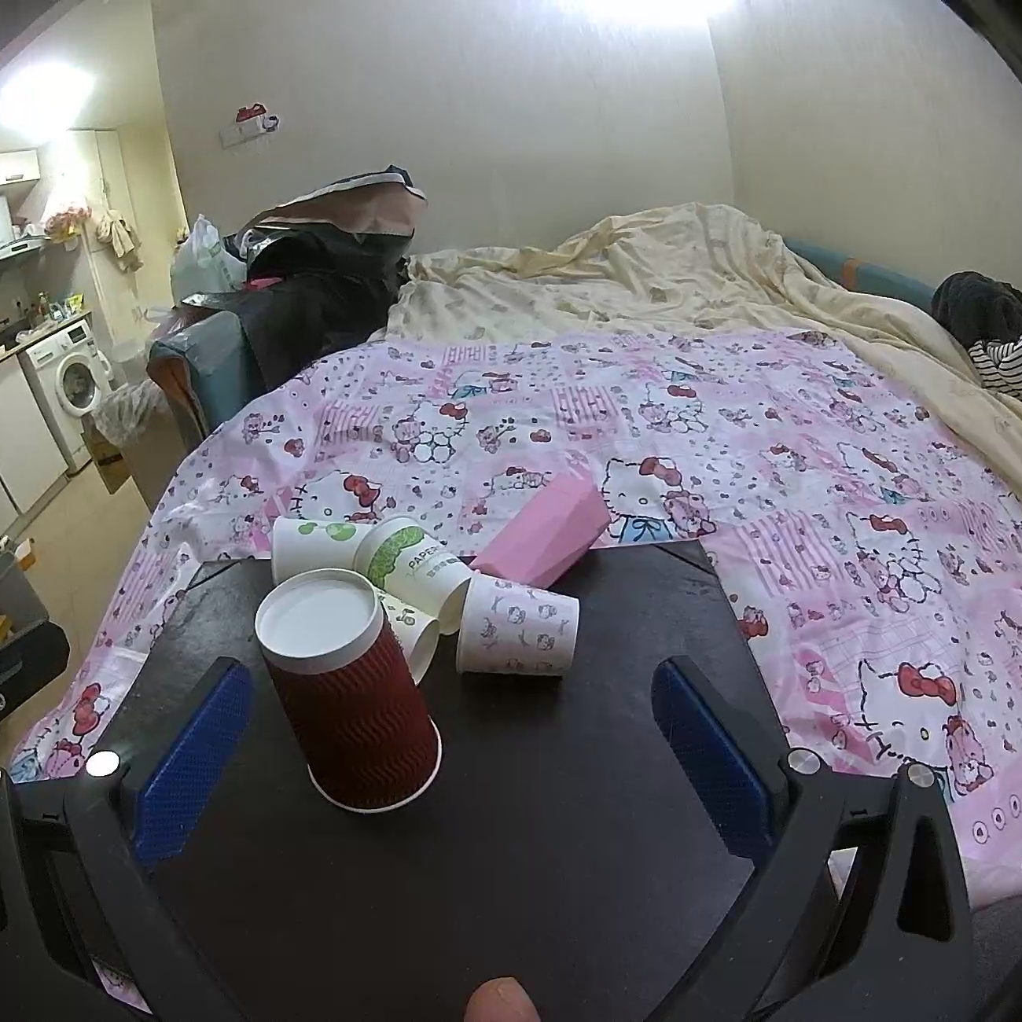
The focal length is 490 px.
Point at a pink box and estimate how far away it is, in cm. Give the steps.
Location: (543, 531)
Edges: (520, 511), (573, 564)
Span in the image = sqrt((573 - 520)^2 + (564 - 511)^2) = 75 px
Real span: about 5.9 cm
Distance from the camera = focal length * real span / span in the image = 490 * 5.9 / 75 = 38.5 cm
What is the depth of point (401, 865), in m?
0.220
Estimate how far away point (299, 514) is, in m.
0.504
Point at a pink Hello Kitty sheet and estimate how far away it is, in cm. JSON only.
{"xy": [708, 441], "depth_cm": 52.1}
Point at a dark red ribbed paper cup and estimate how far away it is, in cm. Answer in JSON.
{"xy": [354, 708], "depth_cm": 20.4}
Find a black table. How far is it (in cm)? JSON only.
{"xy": [551, 850], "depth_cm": 21.9}
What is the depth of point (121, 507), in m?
1.740
